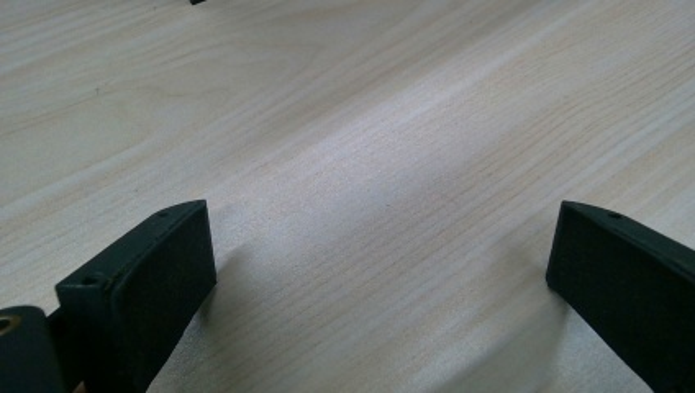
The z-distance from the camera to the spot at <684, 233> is 10.7 cm.
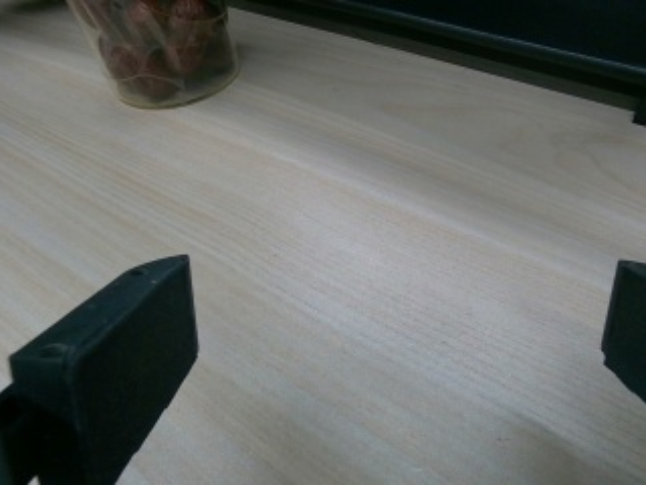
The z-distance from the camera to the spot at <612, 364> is 8.2 cm.
